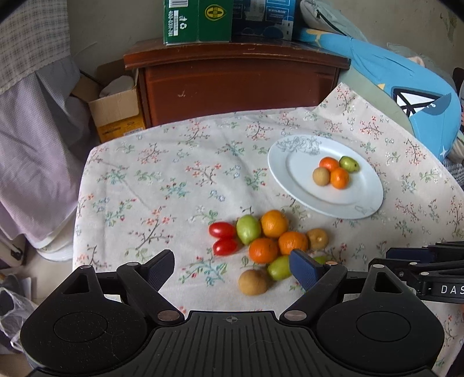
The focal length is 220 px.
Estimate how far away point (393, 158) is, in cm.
35.7
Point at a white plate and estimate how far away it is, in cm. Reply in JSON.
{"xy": [293, 156], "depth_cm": 35.6}
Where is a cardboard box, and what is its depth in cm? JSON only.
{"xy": [189, 20], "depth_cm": 25.6}
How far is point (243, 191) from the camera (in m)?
0.30
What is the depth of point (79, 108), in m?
0.38
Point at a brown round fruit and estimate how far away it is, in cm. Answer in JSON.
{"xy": [321, 176], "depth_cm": 29.7}
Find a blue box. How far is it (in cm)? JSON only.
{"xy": [269, 18], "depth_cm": 44.9}
